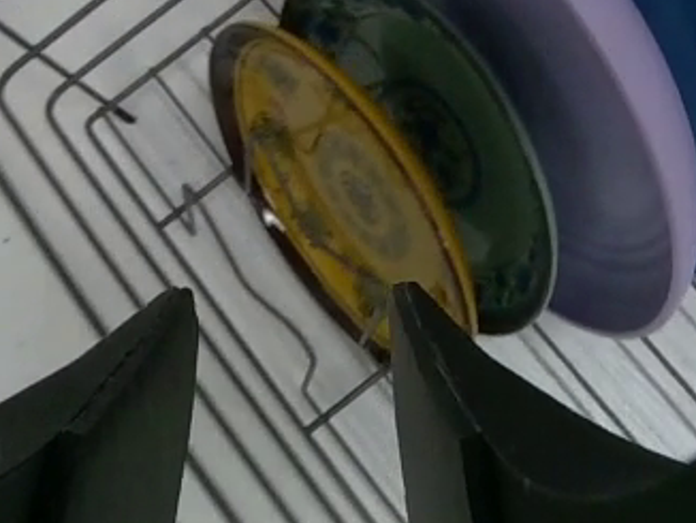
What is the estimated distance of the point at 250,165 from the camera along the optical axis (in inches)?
13.67

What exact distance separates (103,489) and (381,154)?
0.189 metres

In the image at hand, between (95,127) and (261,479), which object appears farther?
(95,127)

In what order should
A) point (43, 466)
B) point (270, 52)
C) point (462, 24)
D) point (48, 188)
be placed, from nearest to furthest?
point (43, 466) < point (462, 24) < point (270, 52) < point (48, 188)

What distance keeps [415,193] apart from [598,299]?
0.212ft

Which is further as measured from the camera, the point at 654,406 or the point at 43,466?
the point at 654,406

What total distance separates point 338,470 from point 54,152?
0.196 meters

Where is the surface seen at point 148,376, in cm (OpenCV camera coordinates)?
(-2.5, 1.4, 10.5)

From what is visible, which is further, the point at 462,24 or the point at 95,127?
the point at 95,127

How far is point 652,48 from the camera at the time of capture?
7.50 inches

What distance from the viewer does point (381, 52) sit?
0.268 metres

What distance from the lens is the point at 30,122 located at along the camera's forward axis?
1.302ft

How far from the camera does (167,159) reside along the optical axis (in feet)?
1.270

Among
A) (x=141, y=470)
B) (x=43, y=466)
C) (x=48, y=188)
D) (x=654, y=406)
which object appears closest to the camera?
(x=43, y=466)

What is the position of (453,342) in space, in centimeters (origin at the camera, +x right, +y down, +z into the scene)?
(1.4, 1.1, 11.3)

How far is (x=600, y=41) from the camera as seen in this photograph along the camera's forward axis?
0.596 feet

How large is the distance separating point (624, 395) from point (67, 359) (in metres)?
0.240

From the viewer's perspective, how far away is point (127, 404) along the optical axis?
95 millimetres

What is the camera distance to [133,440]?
0.318 ft

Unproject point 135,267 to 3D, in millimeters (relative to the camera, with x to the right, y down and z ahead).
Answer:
(-96, 3, 381)

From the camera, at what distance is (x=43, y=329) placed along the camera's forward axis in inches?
15.03

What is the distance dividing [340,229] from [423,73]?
8.5 cm

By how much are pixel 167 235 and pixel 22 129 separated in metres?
0.091
